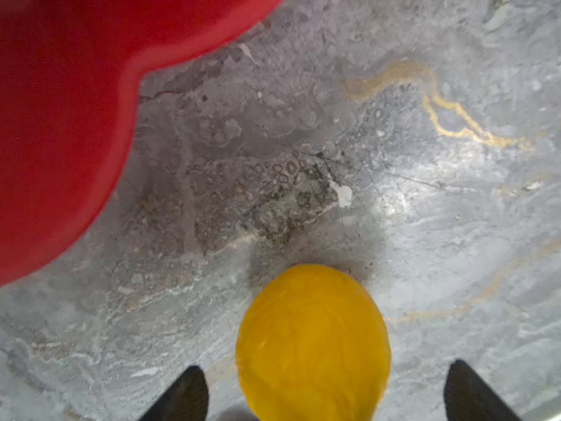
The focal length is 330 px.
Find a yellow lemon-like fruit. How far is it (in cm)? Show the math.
Pixel: (313, 338)
Endpoints: (238, 335), (384, 389)
Apparent size = sqrt((384 - 238)^2 + (389 - 335)^2) = 156 px
Actual size: about 4.7 cm
Distance = focal length * actual size / apparent size = 330 * 4.7 / 156 = 9.9 cm
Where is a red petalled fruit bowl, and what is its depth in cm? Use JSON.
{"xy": [26, 18], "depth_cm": 9.5}
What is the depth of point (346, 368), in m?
0.087
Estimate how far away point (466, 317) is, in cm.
14.4
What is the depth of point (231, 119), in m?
0.112
